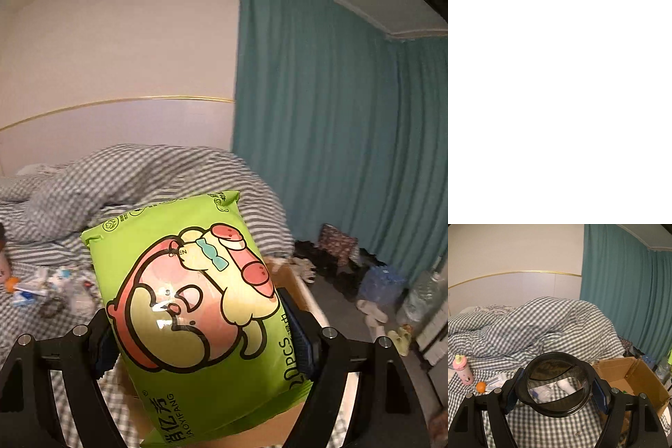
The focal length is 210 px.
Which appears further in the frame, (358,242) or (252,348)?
(358,242)

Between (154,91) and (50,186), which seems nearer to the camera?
(50,186)

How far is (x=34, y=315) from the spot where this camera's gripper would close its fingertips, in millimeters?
539

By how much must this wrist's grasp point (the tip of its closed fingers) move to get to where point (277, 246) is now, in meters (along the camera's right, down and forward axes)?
(0.162, 0.022, 0.461)

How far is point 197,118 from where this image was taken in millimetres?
1225

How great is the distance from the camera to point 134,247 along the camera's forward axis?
0.092 m

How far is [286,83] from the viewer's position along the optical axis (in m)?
1.224

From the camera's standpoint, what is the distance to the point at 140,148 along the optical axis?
0.543 m

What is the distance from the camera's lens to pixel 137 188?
0.539 m

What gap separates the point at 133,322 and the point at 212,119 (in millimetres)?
1365

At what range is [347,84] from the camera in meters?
1.248

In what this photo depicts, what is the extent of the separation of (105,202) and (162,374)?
0.536 m

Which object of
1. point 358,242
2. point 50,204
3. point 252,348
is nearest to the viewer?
point 252,348

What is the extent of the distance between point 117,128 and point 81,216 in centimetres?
94.2

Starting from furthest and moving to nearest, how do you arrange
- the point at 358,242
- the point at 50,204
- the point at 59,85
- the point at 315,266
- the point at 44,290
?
the point at 358,242 → the point at 315,266 → the point at 59,85 → the point at 50,204 → the point at 44,290

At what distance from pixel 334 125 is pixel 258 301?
1791 millimetres

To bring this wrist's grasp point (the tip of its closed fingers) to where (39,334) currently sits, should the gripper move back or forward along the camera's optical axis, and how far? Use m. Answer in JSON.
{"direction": "forward", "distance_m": 0.168}

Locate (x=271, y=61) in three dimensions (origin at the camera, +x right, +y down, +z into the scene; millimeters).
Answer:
(357, -1135, 1135)

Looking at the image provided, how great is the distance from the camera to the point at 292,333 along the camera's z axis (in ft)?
0.273

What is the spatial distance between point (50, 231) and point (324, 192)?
1857 millimetres

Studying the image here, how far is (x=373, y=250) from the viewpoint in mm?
1893

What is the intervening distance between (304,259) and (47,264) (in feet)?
5.499

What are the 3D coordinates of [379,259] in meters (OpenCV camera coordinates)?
(1.668, 0.357, 1.802)

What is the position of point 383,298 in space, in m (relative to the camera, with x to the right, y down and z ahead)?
(1.240, 0.546, 1.218)

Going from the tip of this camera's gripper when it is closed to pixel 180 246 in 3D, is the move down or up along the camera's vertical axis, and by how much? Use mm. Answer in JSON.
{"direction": "up", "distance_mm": 31}

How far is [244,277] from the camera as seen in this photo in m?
0.092
